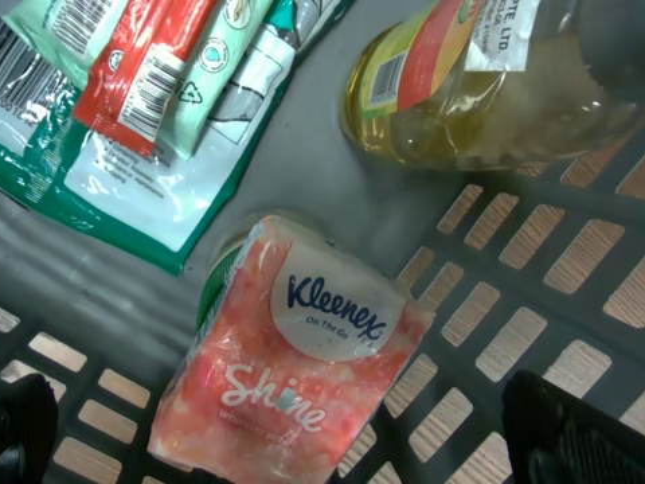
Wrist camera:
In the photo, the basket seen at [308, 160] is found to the right of the gripper.
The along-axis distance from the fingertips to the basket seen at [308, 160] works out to 13.9 cm.
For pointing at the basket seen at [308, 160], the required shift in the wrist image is up.
